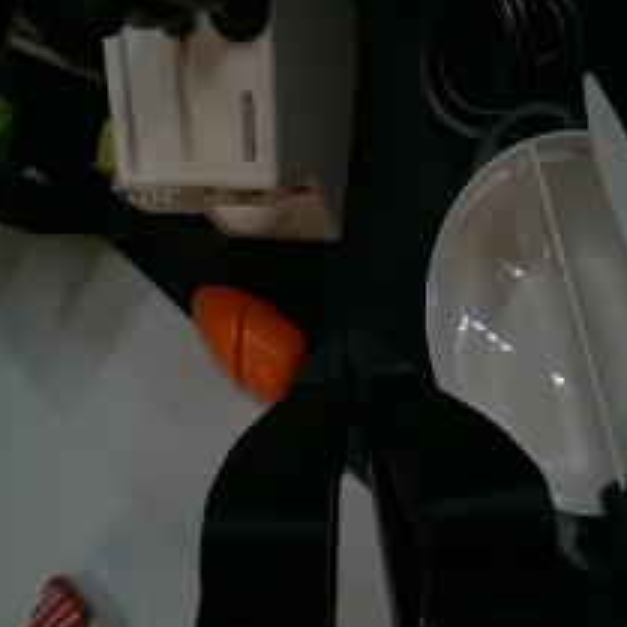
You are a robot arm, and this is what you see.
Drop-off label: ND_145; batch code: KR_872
[request] Distance from camera to the spot at pixel <556, 298> minus distance to pixel <478, 427>: what is it? Tell me briefly.
[reply] Looks like 13.1 cm.
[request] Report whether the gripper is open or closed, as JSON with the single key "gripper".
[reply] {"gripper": "closed"}
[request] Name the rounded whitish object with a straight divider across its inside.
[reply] a divided container
[request] closer one? the spot at pixel <226, 88> / pixel <511, 619>
Tell me briefly.
[reply] Pixel <511, 619>, I think.
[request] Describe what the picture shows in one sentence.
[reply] A black gripper reaches over a dark surface with a white sheet-like area, an orange toy-like piece, a pale boxy object with slots and a divided whitish container.
[request] how far apart the spot at pixel <556, 298> and the spot at pixel <226, 88>
Tell me briefly.
[reply] Around 16.3 cm.
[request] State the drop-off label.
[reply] ND_145
[request] Measure pixel <511, 619> to pixel <46, 253>, straight line. Tell me briefly.
[reply] About 33.5 cm.
